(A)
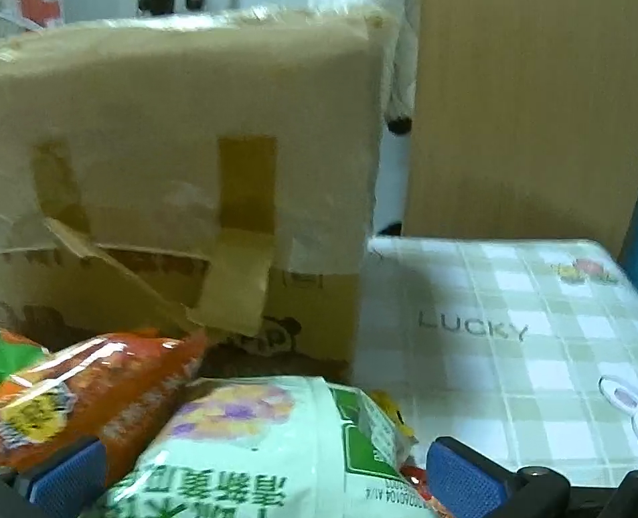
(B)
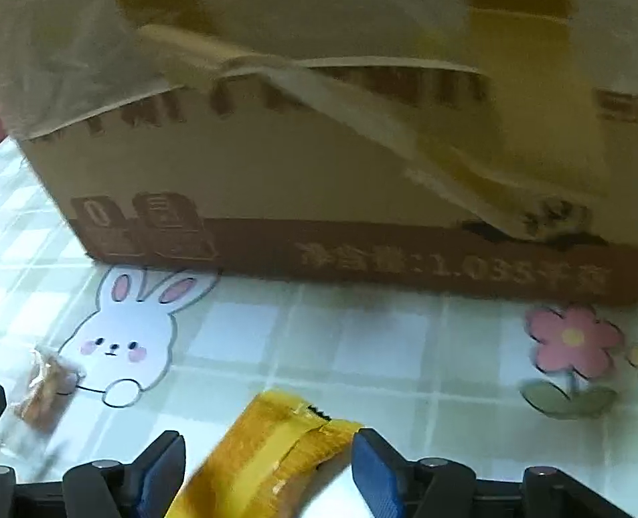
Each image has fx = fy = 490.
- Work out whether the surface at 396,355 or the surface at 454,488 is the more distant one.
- My answer is the surface at 396,355.
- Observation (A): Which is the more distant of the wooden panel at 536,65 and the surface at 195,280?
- My answer is the wooden panel at 536,65.
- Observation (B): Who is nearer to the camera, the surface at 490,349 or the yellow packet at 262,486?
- The yellow packet at 262,486.
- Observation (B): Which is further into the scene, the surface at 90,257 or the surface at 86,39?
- The surface at 90,257 lies farther out.
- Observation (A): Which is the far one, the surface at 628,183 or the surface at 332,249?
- The surface at 628,183 sits farther back.
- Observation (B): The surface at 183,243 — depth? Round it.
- It's 24 centimeters away.
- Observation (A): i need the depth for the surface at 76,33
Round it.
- That's 20 centimeters.
